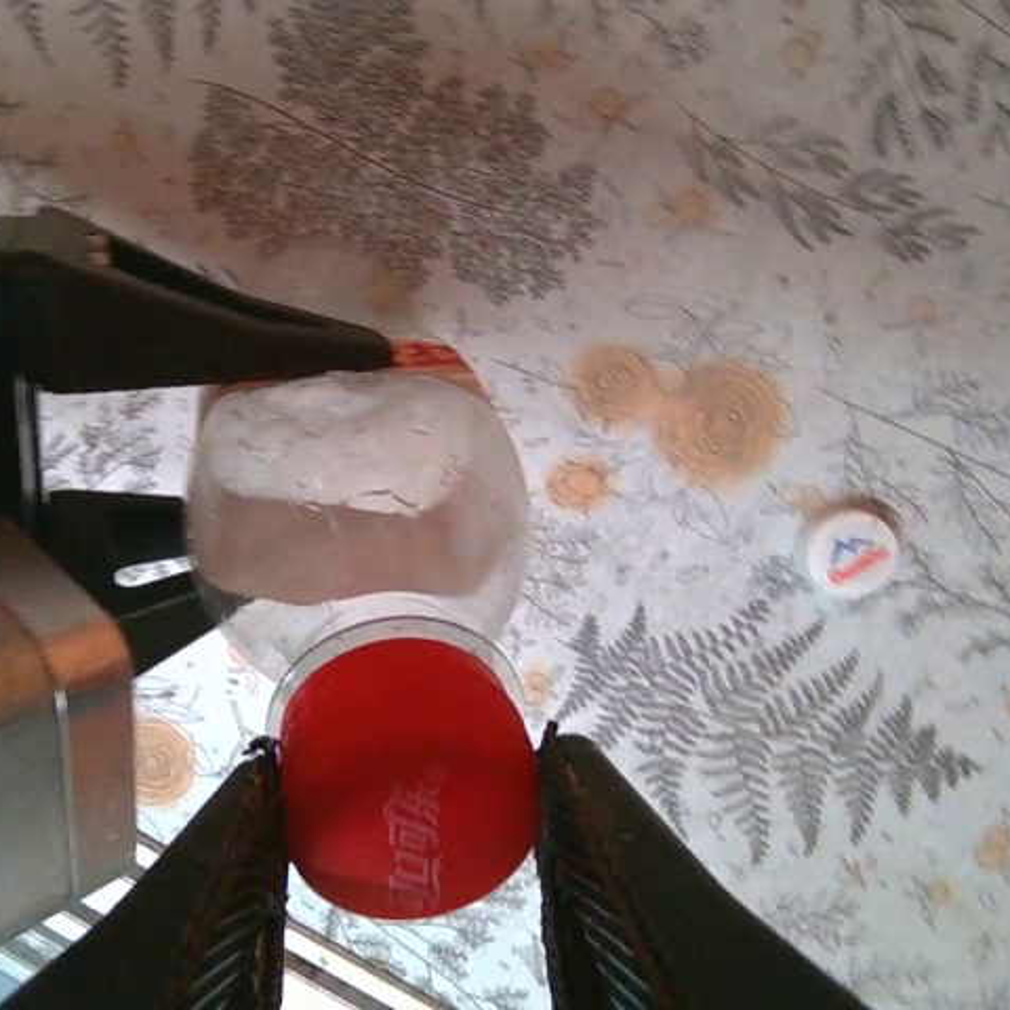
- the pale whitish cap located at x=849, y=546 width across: 32 millimetres
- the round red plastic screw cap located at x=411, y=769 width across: 28 millimetres
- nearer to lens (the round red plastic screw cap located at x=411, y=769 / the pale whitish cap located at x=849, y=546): The round red plastic screw cap
